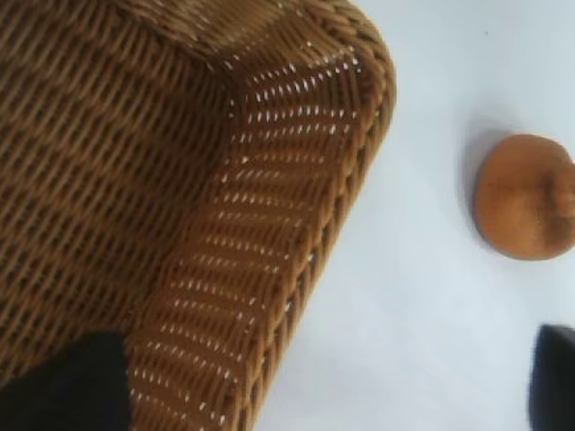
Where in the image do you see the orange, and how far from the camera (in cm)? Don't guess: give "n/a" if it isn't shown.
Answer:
(530, 196), 43.1 centimeters
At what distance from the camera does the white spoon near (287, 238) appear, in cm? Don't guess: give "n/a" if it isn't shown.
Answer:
n/a
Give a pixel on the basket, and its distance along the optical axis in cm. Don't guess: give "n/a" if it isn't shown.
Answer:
(303, 198), 30.0 centimeters
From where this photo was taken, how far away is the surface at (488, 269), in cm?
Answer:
Approximately 47.1 centimeters
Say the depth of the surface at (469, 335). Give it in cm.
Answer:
Approximately 46.4 centimeters
